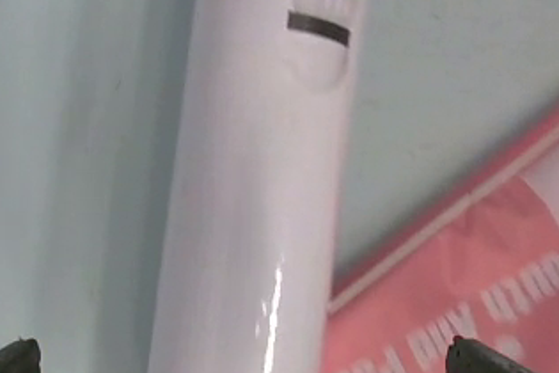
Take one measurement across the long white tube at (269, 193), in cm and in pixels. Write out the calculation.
Real size ≈ 5.8 cm
Endpoints: (175, 182), (335, 202)
Apparent size = sqrt((335 - 175)^2 + (202 - 182)^2) = 161 px
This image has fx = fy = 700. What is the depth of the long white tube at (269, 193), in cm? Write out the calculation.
Distance = focal length * real size / apparent size = 700 * 5.8 / 161 = 25.2 cm
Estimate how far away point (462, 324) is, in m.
0.306
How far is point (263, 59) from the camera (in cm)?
23.6
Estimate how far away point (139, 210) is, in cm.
31.0
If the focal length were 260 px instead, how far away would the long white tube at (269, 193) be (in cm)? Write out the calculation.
Distance = focal length * real size / apparent size = 260 * 5.8 / 161 = 9.4 cm
